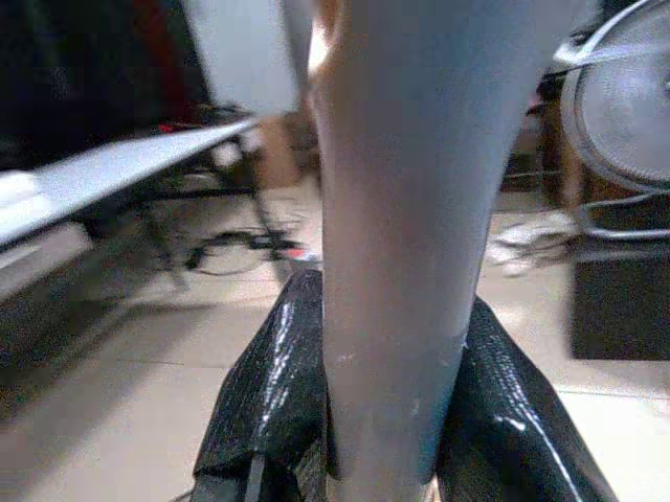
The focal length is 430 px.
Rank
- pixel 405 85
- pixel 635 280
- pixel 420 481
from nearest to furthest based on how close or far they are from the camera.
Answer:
pixel 405 85 < pixel 420 481 < pixel 635 280

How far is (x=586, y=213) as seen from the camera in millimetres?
1005

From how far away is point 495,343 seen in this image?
0.062 meters

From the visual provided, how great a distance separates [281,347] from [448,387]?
0.025 meters

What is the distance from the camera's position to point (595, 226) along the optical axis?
3.103 feet

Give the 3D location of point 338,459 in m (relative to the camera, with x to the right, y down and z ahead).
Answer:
(0.000, 0.034, 0.070)

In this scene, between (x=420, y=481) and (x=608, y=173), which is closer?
(x=420, y=481)

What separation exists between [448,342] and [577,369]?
105.3 centimetres

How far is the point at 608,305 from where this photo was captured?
2.940ft

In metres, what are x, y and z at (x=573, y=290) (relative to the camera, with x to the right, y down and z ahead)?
(0.495, 0.081, 0.901)

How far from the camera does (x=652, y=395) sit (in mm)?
851

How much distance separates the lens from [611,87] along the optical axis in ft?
2.877

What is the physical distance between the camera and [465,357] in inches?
2.40

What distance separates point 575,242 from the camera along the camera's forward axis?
36.82 inches

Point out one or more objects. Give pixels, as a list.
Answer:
- grey handle (403,241)

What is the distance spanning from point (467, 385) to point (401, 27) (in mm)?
46

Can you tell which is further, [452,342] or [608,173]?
[608,173]

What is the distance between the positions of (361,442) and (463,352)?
21mm
